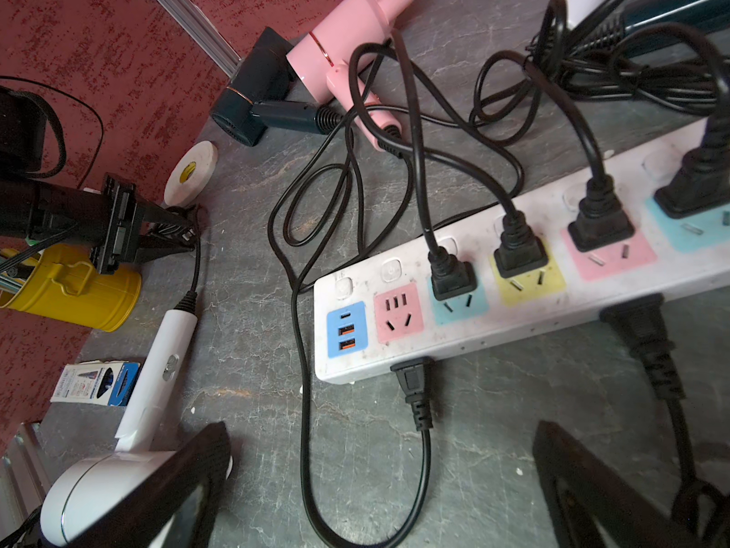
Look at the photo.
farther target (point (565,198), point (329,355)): point (329,355)
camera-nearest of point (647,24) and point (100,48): point (647,24)
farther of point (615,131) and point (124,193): point (124,193)
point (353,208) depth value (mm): 315
